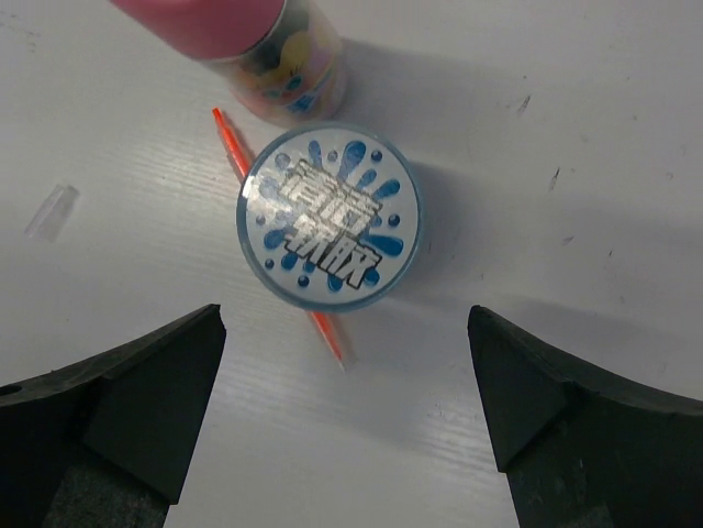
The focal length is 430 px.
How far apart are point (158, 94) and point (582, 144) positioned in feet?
0.682

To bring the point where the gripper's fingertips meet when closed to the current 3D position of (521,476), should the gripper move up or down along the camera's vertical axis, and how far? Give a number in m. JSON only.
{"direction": "down", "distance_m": 0.031}

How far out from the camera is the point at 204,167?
21.8cm

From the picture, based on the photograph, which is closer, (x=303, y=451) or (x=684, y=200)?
(x=684, y=200)

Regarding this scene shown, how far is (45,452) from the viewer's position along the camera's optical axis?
0.066 m

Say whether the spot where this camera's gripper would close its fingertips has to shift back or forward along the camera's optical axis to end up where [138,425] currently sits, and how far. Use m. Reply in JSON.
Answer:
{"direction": "back", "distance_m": 0.056}

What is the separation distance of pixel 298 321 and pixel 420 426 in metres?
0.081

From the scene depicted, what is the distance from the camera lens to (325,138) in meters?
0.141

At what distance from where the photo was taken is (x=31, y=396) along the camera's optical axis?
0.233 feet

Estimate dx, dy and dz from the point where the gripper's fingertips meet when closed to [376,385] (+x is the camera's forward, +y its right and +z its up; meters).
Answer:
(0.068, 0.013, -0.043)

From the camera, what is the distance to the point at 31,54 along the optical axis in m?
0.225

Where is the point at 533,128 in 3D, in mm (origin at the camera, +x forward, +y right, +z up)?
(197, 79, 61)

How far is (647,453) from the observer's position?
0.183ft

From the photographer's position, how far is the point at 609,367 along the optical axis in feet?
0.662

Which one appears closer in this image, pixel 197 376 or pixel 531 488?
pixel 531 488

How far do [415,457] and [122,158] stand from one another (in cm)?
21.6

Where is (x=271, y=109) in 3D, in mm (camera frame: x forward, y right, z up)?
(170, -35, 60)

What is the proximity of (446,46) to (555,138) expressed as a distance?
65mm

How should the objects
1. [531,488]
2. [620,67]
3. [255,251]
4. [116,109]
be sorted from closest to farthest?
[531,488], [255,251], [620,67], [116,109]

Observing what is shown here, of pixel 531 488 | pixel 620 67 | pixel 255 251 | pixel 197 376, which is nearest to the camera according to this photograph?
pixel 531 488

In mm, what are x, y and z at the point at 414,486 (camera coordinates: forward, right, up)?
(219, 27, -115)

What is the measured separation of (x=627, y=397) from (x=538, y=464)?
2.8cm

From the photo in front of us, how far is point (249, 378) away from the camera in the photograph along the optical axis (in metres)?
0.225

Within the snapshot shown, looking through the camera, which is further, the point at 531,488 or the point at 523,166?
the point at 523,166

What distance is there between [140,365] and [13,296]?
0.674ft

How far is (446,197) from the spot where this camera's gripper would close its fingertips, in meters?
0.087

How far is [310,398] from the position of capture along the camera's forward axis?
22.2 cm
